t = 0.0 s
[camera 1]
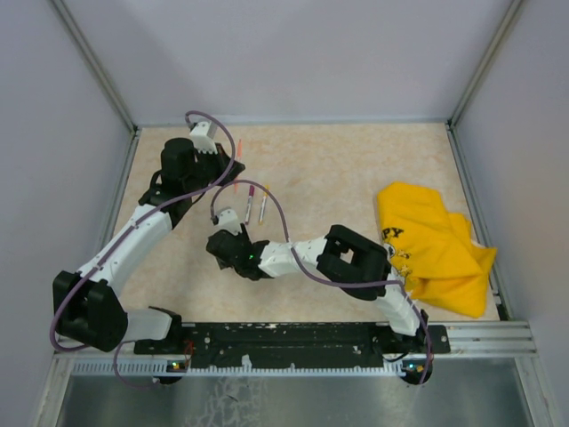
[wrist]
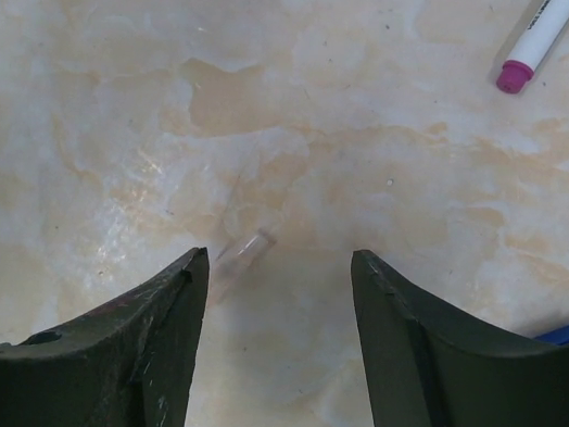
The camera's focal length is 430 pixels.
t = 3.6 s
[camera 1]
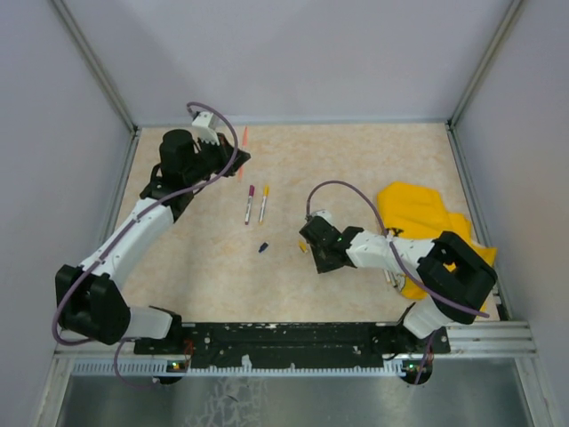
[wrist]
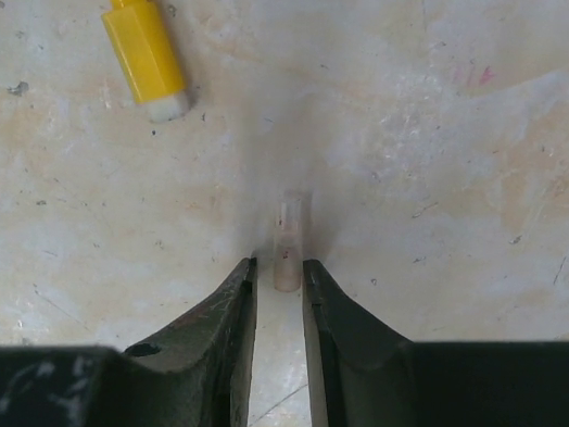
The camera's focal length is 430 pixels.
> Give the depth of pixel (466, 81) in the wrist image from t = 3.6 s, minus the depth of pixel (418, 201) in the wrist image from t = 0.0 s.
-3.1 cm
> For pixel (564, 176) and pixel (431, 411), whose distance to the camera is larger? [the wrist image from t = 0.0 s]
pixel (564, 176)
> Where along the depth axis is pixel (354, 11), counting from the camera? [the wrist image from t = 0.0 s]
15.5 cm
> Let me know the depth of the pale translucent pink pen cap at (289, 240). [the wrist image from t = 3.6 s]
14.7 cm
